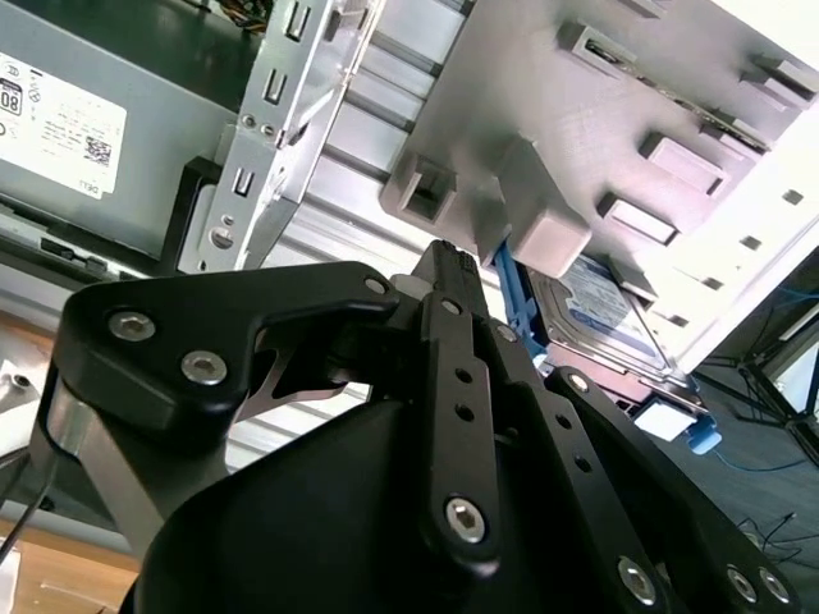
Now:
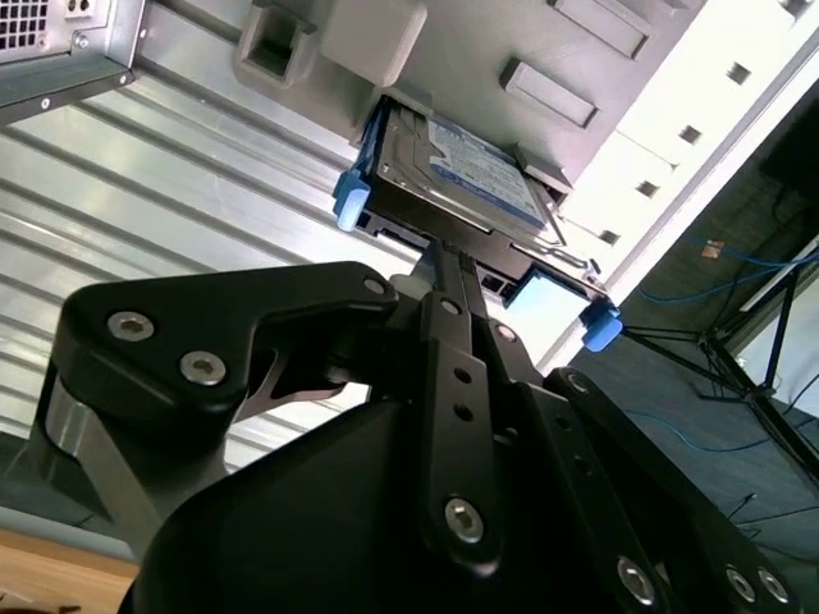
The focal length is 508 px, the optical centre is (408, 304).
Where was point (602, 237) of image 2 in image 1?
[672, 320]
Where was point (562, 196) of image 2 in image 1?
[649, 303]
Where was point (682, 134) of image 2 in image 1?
[744, 242]
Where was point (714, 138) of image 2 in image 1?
[772, 247]
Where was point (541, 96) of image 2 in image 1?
[632, 222]
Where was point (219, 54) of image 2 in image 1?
[370, 190]
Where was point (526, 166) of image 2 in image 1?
[622, 281]
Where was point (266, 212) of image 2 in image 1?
hidden
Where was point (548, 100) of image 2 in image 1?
[637, 225]
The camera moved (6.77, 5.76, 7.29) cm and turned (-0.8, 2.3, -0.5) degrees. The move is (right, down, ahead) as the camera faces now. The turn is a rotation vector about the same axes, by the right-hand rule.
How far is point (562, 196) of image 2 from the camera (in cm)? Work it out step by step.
In image 1: (649, 303)
Lens distortion: small
With the camera's turn undone = (649, 303) rotated by (0.8, -2.3, 0.5) degrees = (625, 298)
Shift in y = 298 − 196 = 102 px
Pixels from centre = 298 − 304 = -6 px
Depth = (focal length × move down − pixels from centre × move ahead) / shift = (508 × 5.76 − (-6) × 7.29) / 102 = (2926.08 − (-43.74)) / 102 = 2969.82 / 102 = 29.1 cm
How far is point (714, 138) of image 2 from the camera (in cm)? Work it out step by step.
In image 1: (772, 247)
Lens distortion: small
With the camera's turn undone = (772, 247) rotated by (0.8, -2.3, 0.5) degrees = (743, 244)
Shift in y = 244 − 138 = 106 px
Pixels from centre = 244 − 304 = -60 px
Depth = (focal length × move down − pixels from centre × move ahead) / shift = (508 × 5.76 − (-60) × 7.29) / 106 = (2926.08 − (-437.4)) / 106 = 3363.48 / 106 = 31.7 cm
